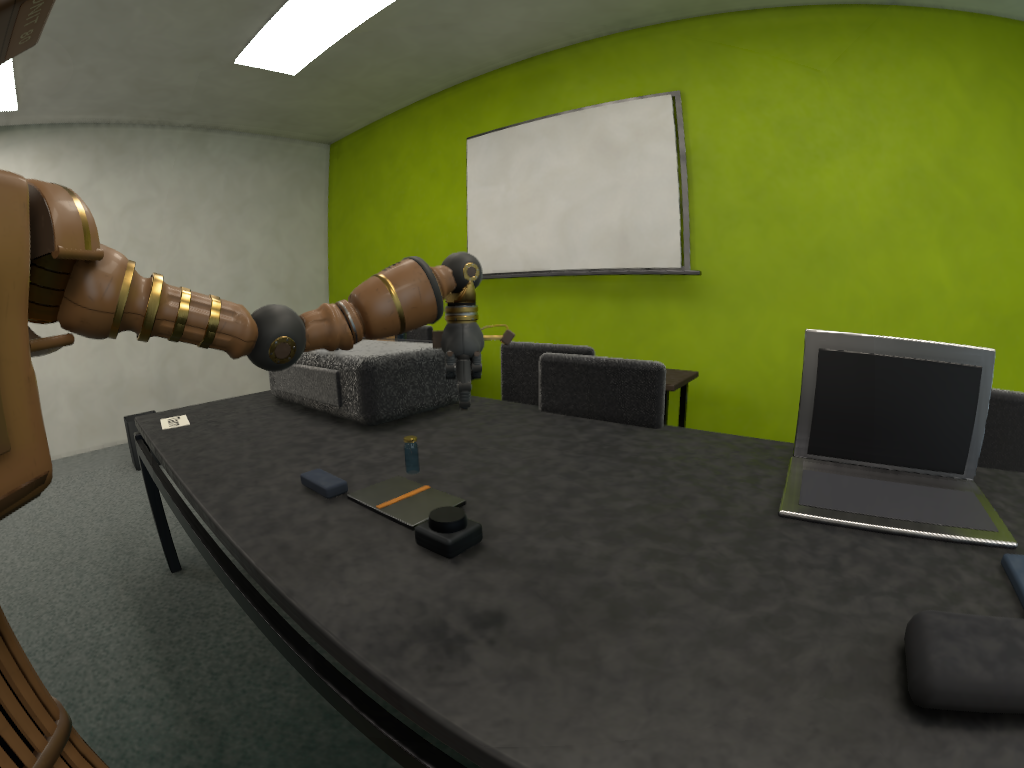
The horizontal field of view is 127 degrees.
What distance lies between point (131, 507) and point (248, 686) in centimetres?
194.0

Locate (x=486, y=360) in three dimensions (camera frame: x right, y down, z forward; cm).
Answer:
(-21.5, -19.8, 388.3)

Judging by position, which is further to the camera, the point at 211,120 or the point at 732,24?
the point at 211,120

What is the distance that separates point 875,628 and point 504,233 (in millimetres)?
3483

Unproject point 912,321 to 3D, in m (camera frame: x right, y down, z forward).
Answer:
(2.295, -0.358, 1.931)

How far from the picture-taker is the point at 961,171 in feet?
5.053

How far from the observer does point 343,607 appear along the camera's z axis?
1.888ft

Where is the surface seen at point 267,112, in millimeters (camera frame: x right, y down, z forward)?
(-2444, -2714, 3614)

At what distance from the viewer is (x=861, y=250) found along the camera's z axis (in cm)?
205.9

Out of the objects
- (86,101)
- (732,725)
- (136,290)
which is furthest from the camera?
(86,101)

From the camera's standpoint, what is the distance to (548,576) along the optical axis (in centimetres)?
66.8

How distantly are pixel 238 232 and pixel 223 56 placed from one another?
2.118 meters

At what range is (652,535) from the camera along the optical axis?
0.776 meters

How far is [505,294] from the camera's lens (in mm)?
3654

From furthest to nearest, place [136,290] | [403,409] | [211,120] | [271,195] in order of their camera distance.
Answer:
[271,195] > [211,120] > [403,409] > [136,290]

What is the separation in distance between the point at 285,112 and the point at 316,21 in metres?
1.835

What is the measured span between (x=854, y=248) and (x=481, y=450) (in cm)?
242.5

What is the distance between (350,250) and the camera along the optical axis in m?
4.848

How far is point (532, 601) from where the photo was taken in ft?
1.988

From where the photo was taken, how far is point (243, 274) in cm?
431.4

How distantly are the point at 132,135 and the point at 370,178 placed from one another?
2678mm

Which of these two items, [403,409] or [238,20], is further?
[238,20]

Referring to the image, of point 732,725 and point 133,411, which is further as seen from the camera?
point 133,411
